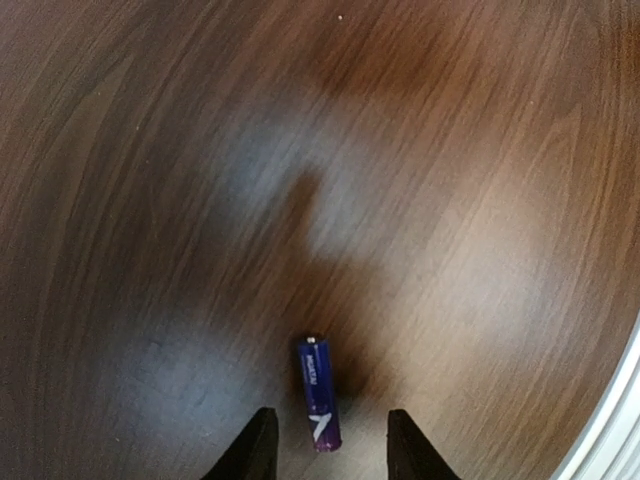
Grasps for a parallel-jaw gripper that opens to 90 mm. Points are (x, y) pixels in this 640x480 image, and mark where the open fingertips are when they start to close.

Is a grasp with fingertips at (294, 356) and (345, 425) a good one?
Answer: No

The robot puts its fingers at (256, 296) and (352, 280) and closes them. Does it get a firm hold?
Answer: No

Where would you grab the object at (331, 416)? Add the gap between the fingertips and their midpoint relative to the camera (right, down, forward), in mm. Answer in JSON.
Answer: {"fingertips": [[275, 397], [366, 386]], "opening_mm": 33, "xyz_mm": [-3, 50, 112]}

